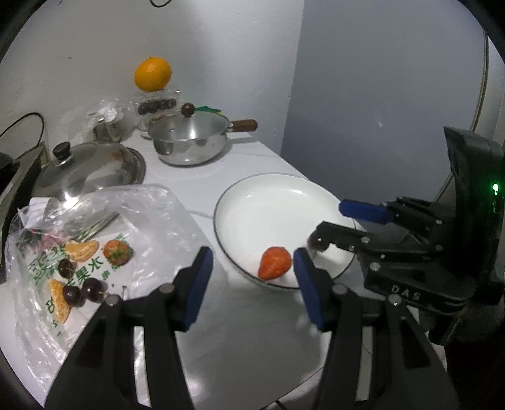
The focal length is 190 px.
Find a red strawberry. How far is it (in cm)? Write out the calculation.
Position in the image: (273, 267)
Opposite edges: (272, 280), (279, 246)
Size in the image = √((279 − 272)² + (280 − 246)²) = 35 px
Physical size ≈ 3.5 cm
Distance from the camera = focal length × physical size / size in the image = 190 × 3.5 / 35 = 19.0 cm
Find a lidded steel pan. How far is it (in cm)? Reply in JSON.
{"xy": [189, 142], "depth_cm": 30.8}
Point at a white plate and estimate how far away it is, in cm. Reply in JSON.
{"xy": [278, 202], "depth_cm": 29.4}
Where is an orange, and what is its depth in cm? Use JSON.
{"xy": [153, 73], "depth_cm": 32.3}
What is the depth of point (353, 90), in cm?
34.3
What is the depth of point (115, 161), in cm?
28.5
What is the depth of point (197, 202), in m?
0.290
